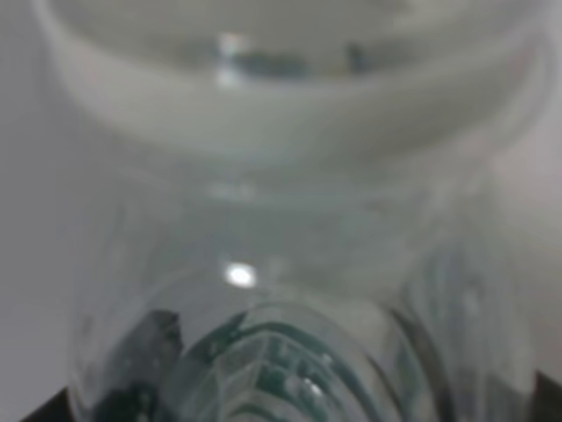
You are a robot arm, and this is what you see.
**Identify the one closer to the camera: the surface at <357, 99> or the surface at <551, 243>.**
the surface at <551, 243>

**How far do you reckon the surface at <277, 129> is from the surface at <274, 133> in metres?**
0.002 m

**please estimate depth for the surface at <305, 121>
Give it in metres.**
0.280 m

**How far off is the surface at <274, 133> from whoever took this picture in metres?**
0.280 m

**What's the distance to the surface at <548, 257> from the camera position in metres?**
0.227 m

**Measure the straight-line distance from the surface at <357, 99> to the surface at <548, 257>. Give it in metres.**
0.117 m

**Which is the closer of the two, the surface at <277, 129> or the surface at <525, 158>?**
the surface at <525, 158>

